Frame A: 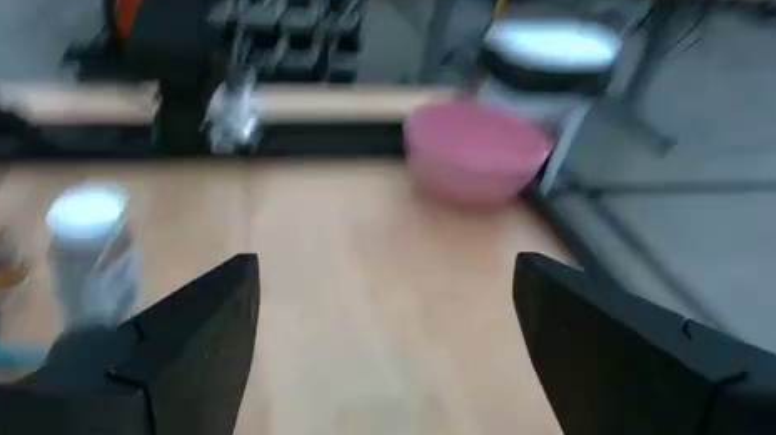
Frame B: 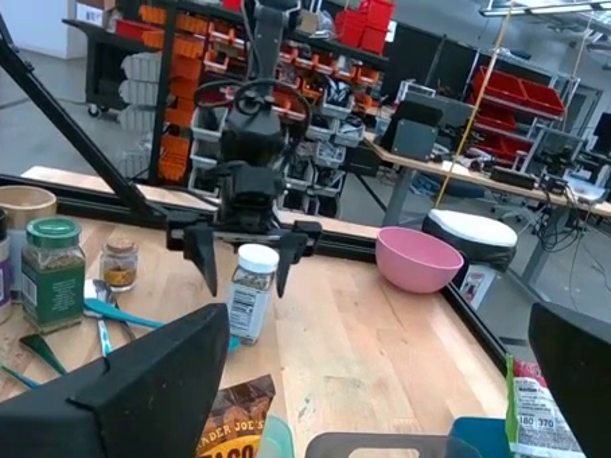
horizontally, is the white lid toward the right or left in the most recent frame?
right
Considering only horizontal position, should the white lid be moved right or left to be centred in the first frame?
right
